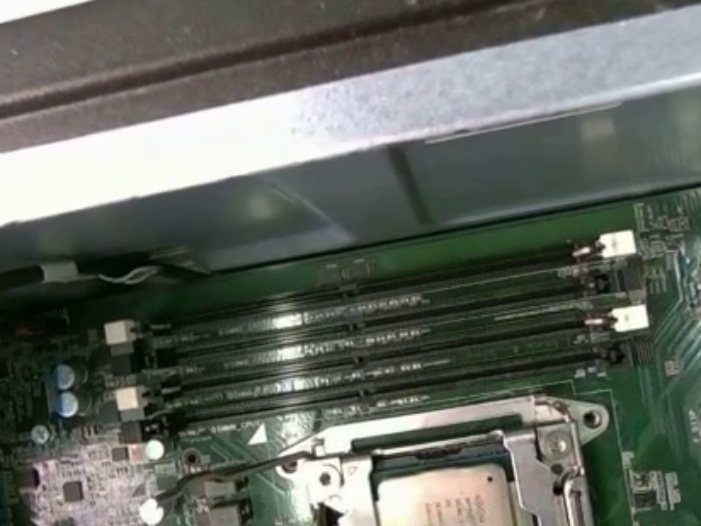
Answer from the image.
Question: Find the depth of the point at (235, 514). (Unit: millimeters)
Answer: Estimated at 202 millimeters.

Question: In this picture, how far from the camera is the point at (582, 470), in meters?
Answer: About 0.187 meters from the camera.

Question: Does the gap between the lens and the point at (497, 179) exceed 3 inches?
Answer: Yes.

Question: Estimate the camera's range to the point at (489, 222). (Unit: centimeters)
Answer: Somewhere near 19.1 centimeters.

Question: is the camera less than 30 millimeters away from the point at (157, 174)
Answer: No.

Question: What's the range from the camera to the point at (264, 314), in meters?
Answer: The camera is 0.210 meters from the point at (264, 314).

